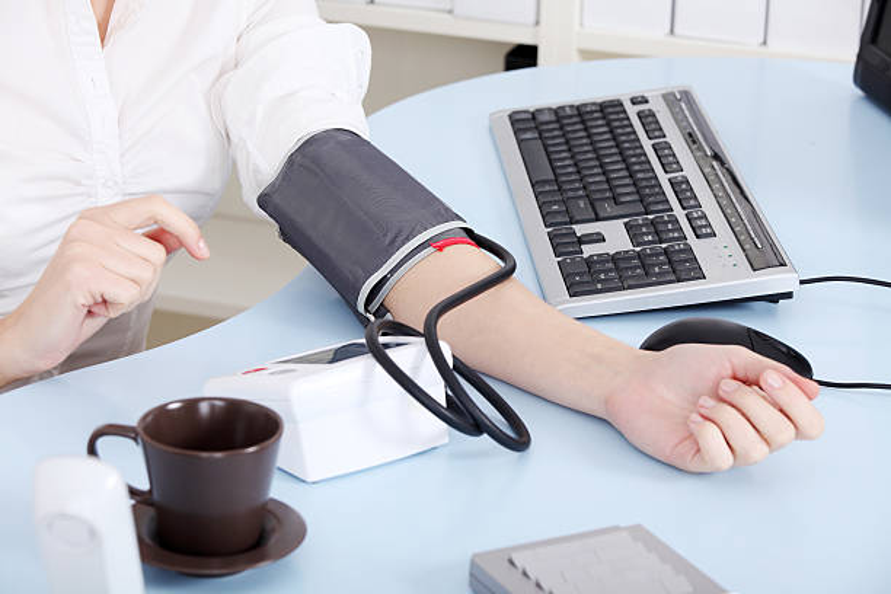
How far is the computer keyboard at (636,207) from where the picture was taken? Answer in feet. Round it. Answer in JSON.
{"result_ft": 5}
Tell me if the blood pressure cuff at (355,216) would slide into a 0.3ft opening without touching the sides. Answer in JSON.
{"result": false}
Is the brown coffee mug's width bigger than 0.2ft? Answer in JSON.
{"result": true}
